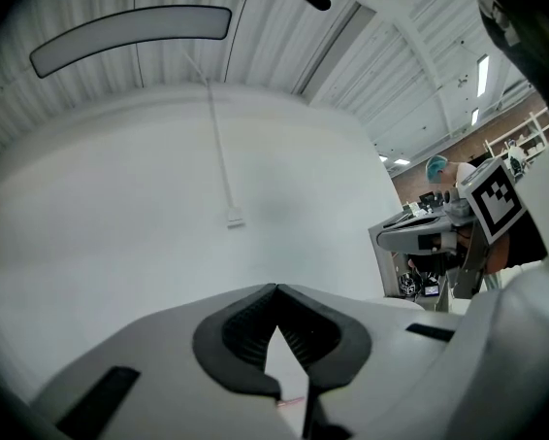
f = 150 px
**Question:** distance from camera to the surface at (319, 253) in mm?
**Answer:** 846

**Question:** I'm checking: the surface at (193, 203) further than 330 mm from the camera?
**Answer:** yes

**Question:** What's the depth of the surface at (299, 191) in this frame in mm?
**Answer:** 903

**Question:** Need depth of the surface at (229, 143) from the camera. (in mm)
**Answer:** 808

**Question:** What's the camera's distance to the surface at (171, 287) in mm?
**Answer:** 532

